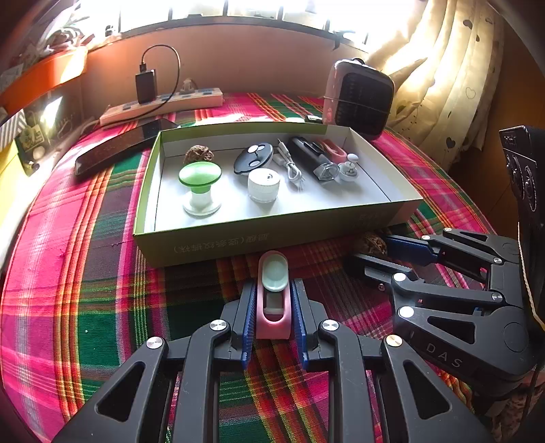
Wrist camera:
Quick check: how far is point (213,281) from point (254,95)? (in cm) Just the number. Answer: 47.1
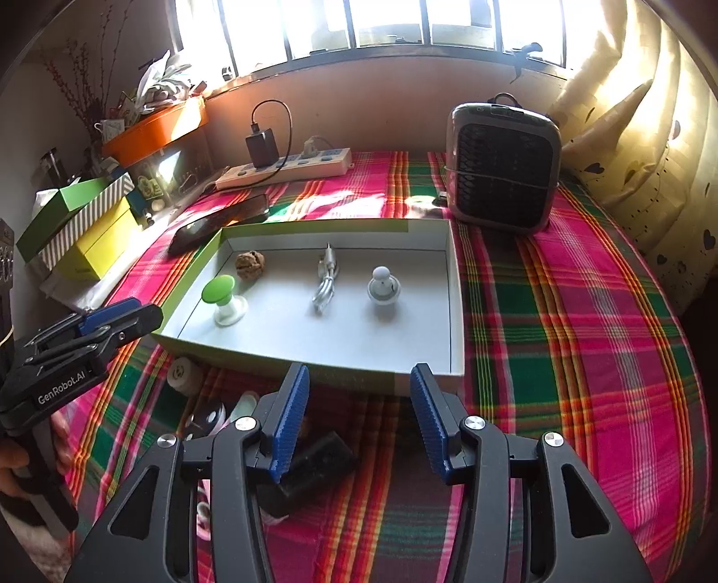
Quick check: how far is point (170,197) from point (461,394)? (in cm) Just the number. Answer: 64.3
